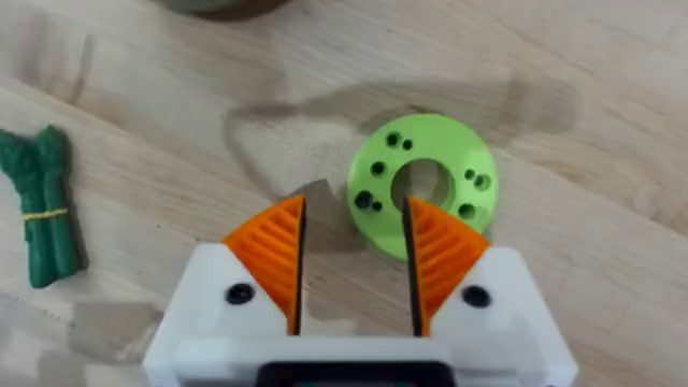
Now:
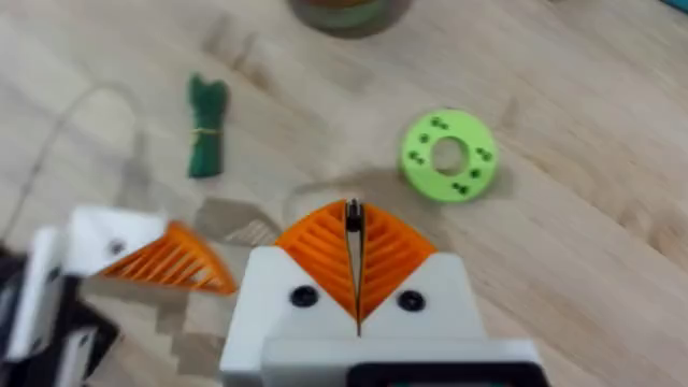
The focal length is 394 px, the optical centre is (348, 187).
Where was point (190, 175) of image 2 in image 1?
[33, 285]
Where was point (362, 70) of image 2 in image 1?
[267, 71]
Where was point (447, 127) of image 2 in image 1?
[414, 145]
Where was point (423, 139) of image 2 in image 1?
[377, 169]
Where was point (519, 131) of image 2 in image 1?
[528, 126]
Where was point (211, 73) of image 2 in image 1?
[35, 117]
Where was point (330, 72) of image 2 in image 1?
[217, 84]
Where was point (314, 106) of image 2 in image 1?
[204, 142]
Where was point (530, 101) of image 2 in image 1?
[539, 76]
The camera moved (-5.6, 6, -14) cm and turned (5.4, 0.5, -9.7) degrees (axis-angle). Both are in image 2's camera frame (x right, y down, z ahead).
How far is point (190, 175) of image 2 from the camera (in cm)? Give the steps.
Match in image 1: (33, 285)
Lens distortion: small
Without the rotation = (33, 285) rotated by (-5.4, -0.5, 9.7) degrees = (5, 269)
Parallax in x = 5 - 190 = -185 px
Pixels from centre = 5 - 348 = -343 px
Depth = (focal length · move right - pixels from centre · move ahead) / parallax = (394 · (-5.6) - (-343) · (-14)) / (-185) = (-2206.4 - 4802) / (-185) = -7008.4 / (-185) = 37.9 cm
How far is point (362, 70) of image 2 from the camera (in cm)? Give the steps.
Match in image 1: (267, 71)
Lens distortion: small
Without the rotation = (267, 71) rotated by (-5.4, -0.5, 9.7) degrees = (283, 98)
Parallax in x = 283 - 362 = -79 px
Pixels from centre = 283 - 348 = -65 px
Depth = (focal length · move right - pixels from centre · move ahead) / parallax = (394 · (-5.6) - (-65) · (-14)) / (-79) = (-2206.4 - 910) / (-79) = -3116.4 / (-79) = 39.4 cm
